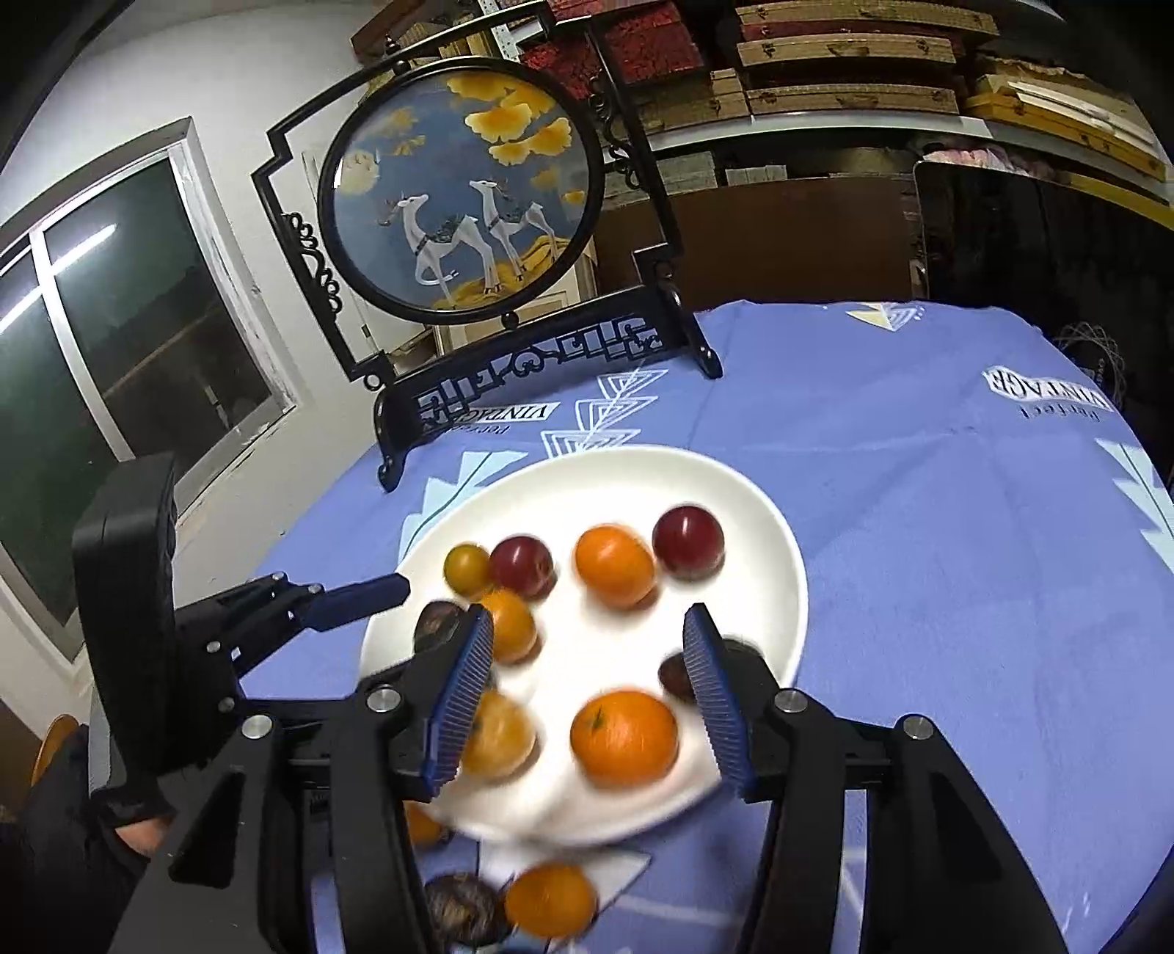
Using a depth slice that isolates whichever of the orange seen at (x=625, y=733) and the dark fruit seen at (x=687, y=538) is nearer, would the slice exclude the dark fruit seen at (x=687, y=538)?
yes

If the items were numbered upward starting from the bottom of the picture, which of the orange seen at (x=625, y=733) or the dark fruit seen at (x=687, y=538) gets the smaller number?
the orange

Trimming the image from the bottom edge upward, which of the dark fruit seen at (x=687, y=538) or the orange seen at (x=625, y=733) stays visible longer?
the dark fruit

